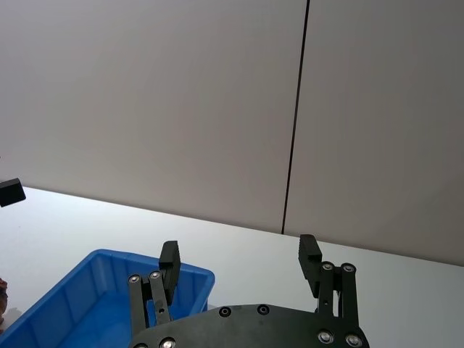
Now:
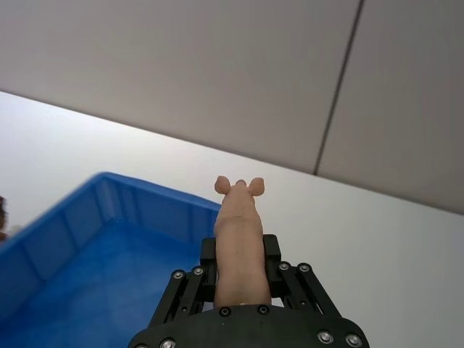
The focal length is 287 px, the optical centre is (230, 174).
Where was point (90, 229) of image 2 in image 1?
[86, 303]
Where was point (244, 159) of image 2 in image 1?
[221, 225]
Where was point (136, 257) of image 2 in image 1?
[130, 325]
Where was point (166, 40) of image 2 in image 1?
[147, 131]
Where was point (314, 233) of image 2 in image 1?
[286, 286]
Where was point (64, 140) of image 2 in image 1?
[54, 222]
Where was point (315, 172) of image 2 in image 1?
[282, 231]
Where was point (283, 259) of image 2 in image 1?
hidden
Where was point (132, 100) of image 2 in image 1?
[117, 181]
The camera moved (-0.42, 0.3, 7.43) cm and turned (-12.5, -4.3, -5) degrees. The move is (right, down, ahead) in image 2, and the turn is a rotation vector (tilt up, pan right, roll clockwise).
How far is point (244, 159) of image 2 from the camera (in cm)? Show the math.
Same point in image 1: (221, 225)
Lens distortion: small
Corrected for the turn = (221, 225) rotated by (12.5, 4.3, 5) degrees = (241, 162)
Disparity in x = 241 - 244 = -3 px, too small to triangulate
Estimated depth ≈ 51.8 cm
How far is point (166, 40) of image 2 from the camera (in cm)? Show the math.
Same point in image 1: (147, 131)
Lens distortion: small
Corrected for the turn = (147, 131) rotated by (12.5, 4.3, 5) degrees = (173, 59)
Disparity in y = 59 - 40 = 19 px
Pixels from centre = 59 - 174 = -115 px
Depth = (focal length × move down - pixels from centre × move ahead) / disparity = (287 × 0.3 - (-115) × 7.43) / 19 = (86.1 - (-854.45)) / 19 = 940.55 / 19 = 49.5 cm
